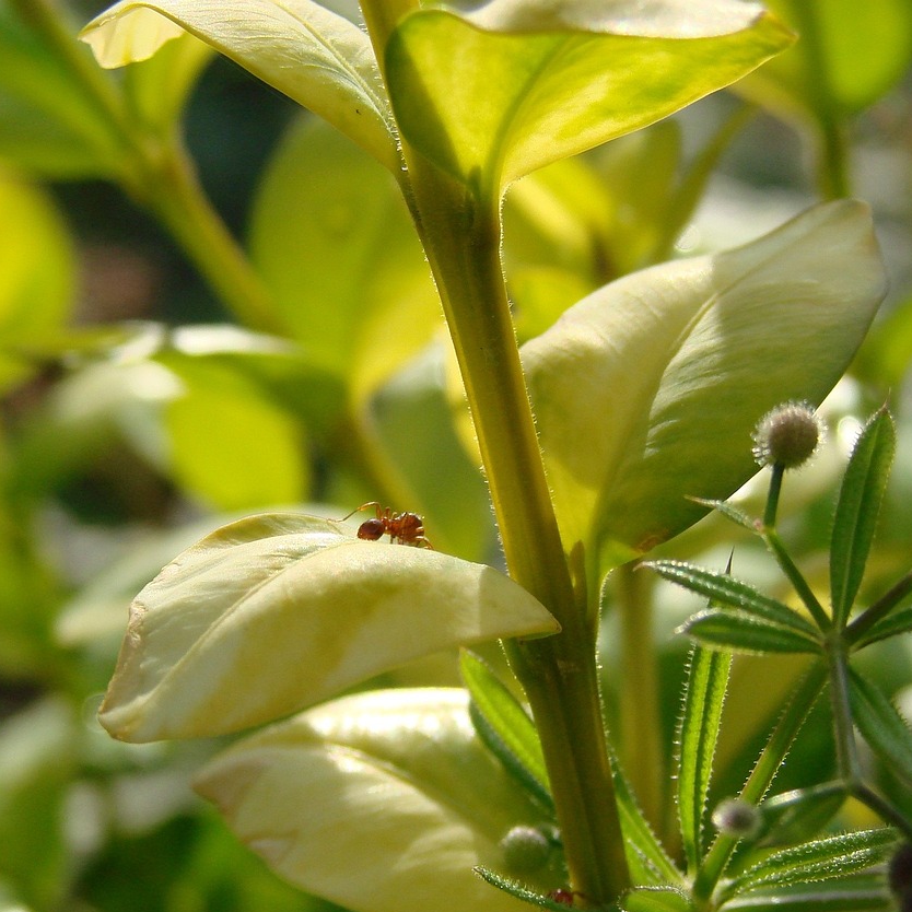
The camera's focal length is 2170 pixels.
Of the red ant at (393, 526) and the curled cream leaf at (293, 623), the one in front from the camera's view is the curled cream leaf.
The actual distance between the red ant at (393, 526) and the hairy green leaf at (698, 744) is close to 2.0 cm.
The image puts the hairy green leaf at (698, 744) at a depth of 8.7 cm.
